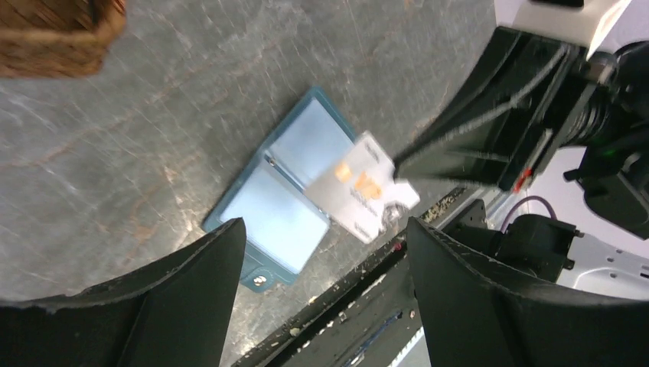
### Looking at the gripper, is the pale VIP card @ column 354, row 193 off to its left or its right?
right

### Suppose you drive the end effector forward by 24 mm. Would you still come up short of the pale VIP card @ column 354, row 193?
yes

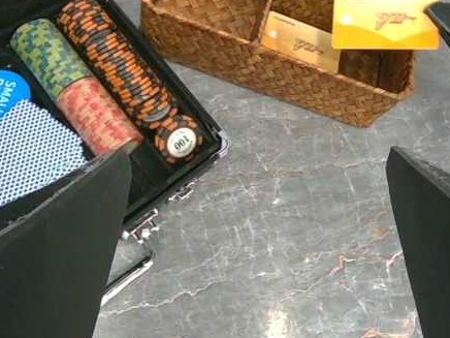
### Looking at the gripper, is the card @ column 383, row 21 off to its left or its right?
right

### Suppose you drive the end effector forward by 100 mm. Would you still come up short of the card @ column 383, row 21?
yes

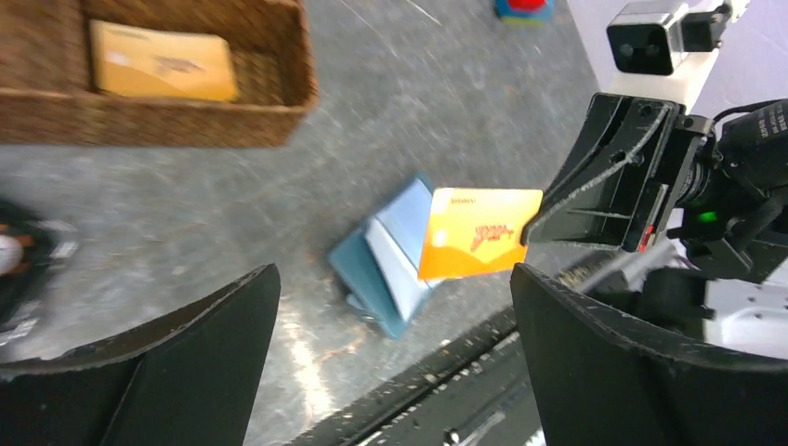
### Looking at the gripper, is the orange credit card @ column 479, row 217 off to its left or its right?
right

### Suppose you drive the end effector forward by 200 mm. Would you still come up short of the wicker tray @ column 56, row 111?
no

